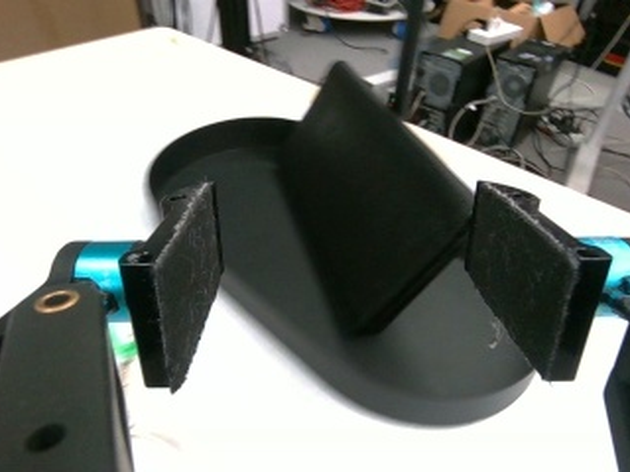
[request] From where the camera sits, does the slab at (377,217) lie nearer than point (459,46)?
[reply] yes
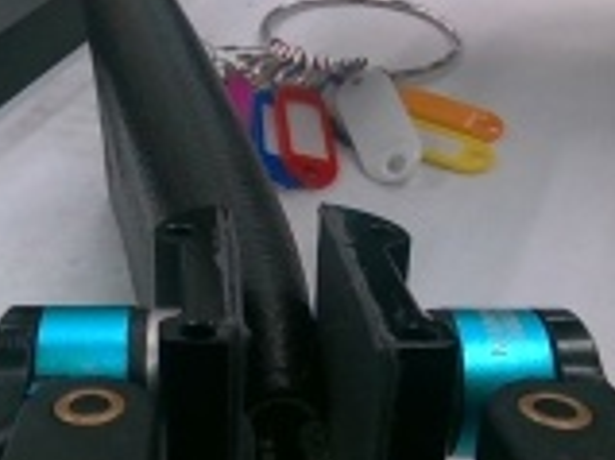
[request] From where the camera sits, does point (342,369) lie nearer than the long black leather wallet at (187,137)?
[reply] yes
